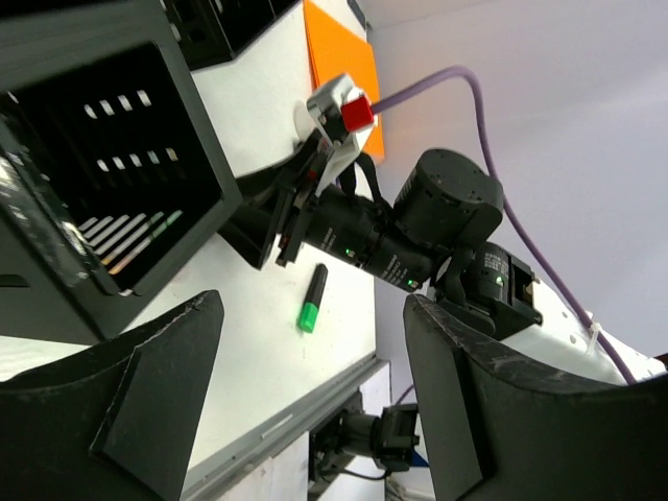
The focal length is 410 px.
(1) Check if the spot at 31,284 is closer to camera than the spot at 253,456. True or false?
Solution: true
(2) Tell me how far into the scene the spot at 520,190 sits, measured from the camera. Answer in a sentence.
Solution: The spot at 520,190 lies at roughly 80.3 centimetres from the camera.
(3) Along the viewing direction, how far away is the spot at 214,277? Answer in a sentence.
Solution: The range from the camera to the spot at 214,277 is 39.7 centimetres.
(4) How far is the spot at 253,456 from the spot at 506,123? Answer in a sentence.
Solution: The Euclidean distance from the spot at 253,456 to the spot at 506,123 measures 74.9 centimetres.
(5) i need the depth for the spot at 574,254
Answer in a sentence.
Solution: The depth of the spot at 574,254 is 76.7 centimetres.
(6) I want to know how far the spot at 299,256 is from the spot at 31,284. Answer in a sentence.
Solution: The real-world distance between the spot at 299,256 and the spot at 31,284 is approximately 42.2 centimetres.
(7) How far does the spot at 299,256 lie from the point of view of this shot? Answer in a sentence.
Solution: The image puts the spot at 299,256 at a depth of 55.7 centimetres.
